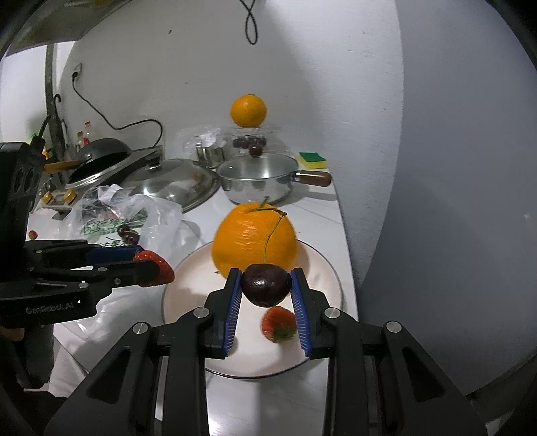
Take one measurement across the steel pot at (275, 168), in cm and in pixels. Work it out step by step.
Real span ≈ 20.5 cm
Edge pixels: (221, 183), (327, 172)
Span in pixels = √((327 - 221)² + (183 - 172)²) = 107 px
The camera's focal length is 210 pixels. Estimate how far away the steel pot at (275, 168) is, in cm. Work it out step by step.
Depth = focal length · real span / span in pixels = 210 · 20.5 / 107 = 40.2 cm
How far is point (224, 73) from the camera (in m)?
0.544
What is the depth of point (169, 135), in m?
0.695
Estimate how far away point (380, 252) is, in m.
0.503
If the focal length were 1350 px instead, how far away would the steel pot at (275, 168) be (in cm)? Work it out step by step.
Depth = focal length · real span / span in pixels = 1350 · 20.5 / 107 = 258.6 cm
